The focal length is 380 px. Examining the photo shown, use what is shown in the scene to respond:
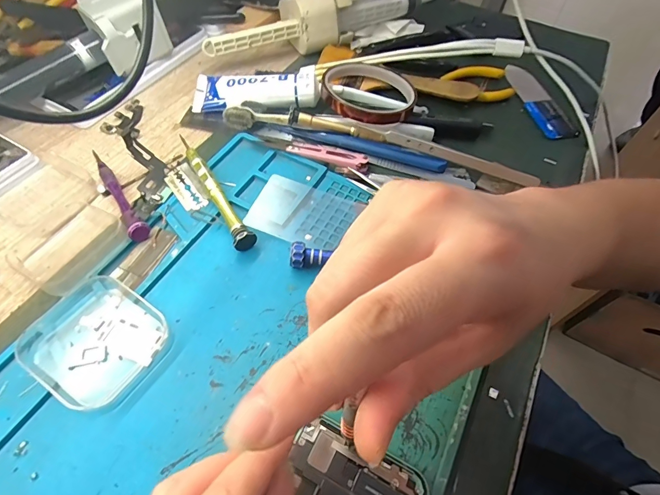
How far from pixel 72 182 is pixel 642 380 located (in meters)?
1.295

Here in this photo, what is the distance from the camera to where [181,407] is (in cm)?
20.9

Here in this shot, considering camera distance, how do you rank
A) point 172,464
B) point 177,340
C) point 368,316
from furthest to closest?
point 177,340 > point 172,464 > point 368,316

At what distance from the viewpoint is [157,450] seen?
19.7cm

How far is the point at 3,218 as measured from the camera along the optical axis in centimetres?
27.9

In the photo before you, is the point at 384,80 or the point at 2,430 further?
the point at 384,80

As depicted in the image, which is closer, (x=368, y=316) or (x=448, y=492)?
(x=368, y=316)

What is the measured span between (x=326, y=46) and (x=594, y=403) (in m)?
1.138

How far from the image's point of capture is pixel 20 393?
0.684ft

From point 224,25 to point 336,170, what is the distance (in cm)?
24.1

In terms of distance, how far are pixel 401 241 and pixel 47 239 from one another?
271 millimetres

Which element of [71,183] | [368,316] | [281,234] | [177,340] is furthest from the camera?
[71,183]

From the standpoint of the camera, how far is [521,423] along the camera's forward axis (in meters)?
0.213

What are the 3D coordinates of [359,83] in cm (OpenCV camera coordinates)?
(3.0, -16.3, 37.5)

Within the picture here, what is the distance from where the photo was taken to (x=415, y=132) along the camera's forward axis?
0.329 m

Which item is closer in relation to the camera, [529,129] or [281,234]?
[281,234]

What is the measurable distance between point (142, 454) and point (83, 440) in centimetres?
3.3

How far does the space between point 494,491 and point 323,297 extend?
159mm

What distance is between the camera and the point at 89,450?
195 mm

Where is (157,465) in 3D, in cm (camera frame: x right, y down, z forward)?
(-8.8, 11.1, 19.3)

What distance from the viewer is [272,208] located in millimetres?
283

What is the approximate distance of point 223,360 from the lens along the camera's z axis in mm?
224

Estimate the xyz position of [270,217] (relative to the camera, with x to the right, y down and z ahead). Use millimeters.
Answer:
(-44, -22, 278)
